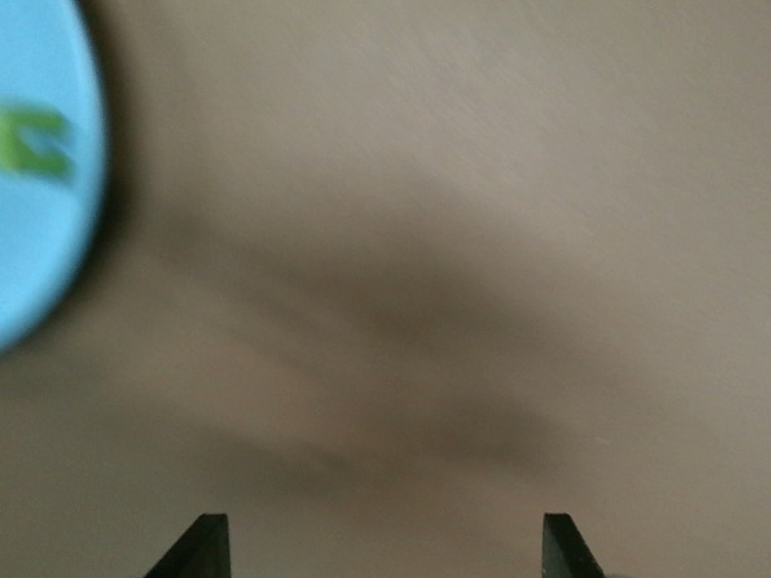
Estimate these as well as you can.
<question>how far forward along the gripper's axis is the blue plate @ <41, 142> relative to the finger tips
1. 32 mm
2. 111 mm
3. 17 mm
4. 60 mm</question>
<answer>1.</answer>
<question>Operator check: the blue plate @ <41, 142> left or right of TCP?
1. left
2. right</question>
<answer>1.</answer>
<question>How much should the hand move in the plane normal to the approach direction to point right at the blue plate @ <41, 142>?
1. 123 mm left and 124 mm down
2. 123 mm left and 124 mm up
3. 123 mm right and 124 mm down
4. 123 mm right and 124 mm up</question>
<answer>2.</answer>
